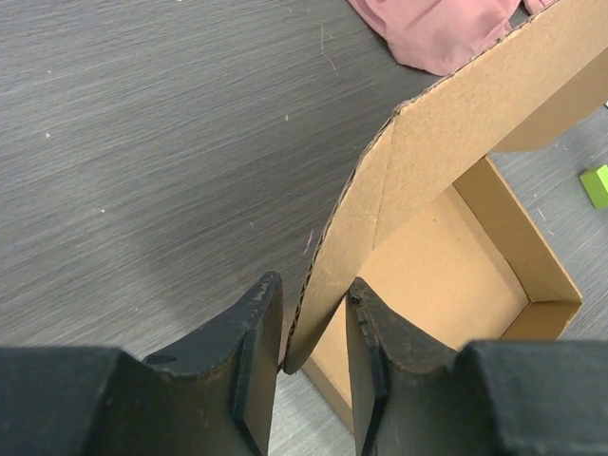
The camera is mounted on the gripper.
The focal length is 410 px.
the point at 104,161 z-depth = 34.0 cm
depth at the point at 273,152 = 39.2 cm
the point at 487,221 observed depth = 45.1 cm
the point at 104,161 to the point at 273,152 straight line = 14.4 cm
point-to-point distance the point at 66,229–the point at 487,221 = 41.0 cm
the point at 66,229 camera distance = 32.2 cm
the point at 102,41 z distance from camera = 35.6 cm
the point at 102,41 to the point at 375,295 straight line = 35.7 cm
